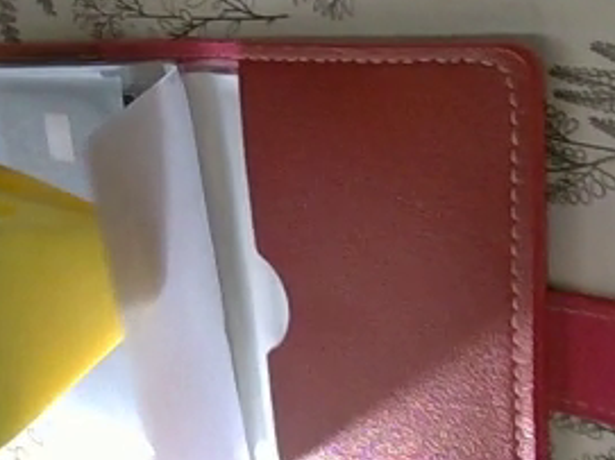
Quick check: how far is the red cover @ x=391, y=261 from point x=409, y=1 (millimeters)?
44 millimeters

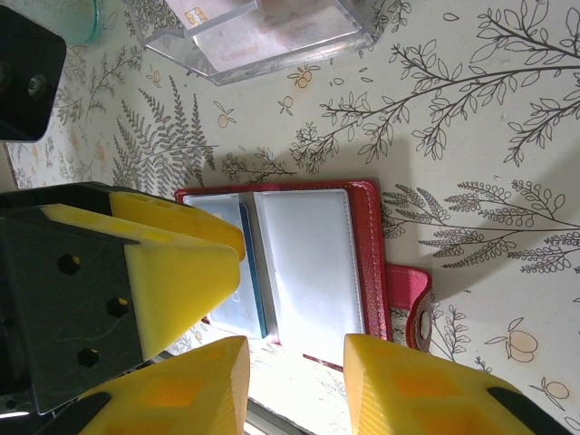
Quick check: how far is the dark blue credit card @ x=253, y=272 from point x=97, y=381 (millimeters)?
116 millimeters

